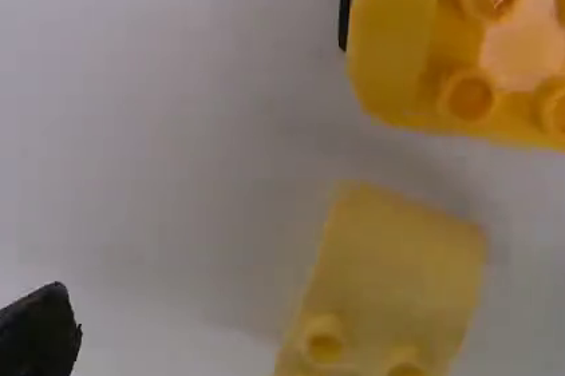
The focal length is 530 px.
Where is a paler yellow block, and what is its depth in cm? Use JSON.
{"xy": [378, 328], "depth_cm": 10.1}
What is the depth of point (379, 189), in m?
0.111
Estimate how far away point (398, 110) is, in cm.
8.9
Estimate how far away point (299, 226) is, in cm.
11.9
